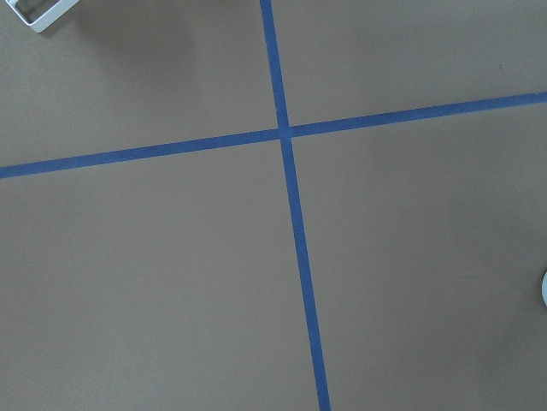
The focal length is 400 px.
The camera is separated from the point at column 211, row 192 by 355 mm.
A straight line from the point at column 95, row 263 to the point at column 211, row 192 would be 121 mm long.
The point at column 336, row 61 and the point at column 110, row 146 are 216 mm apart.
The distance from the camera to the point at column 336, row 61 is 358 mm.
